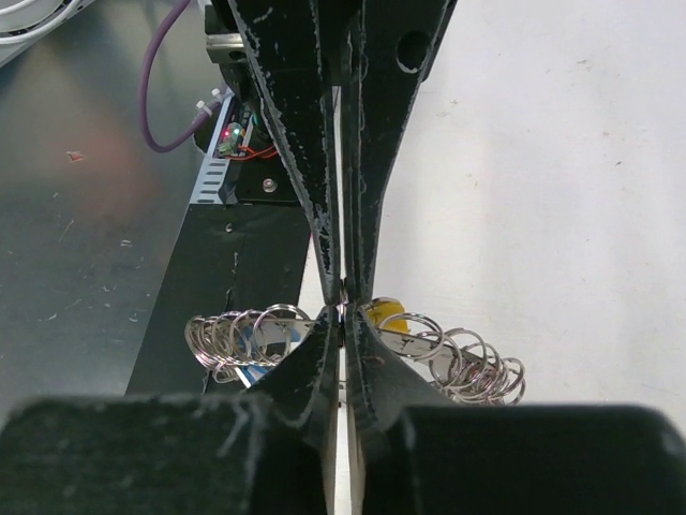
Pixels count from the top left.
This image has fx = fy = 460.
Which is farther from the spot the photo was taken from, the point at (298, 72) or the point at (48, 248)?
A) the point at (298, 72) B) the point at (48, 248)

B

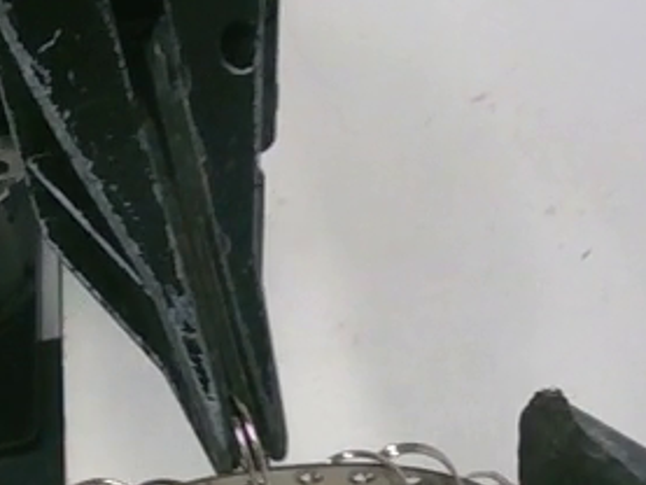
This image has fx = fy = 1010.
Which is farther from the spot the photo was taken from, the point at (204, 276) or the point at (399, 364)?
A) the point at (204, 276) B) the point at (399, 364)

B

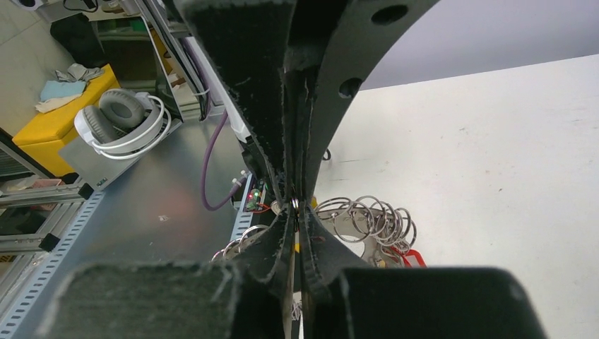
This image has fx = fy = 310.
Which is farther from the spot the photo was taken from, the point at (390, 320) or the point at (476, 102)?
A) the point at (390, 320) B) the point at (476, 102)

B

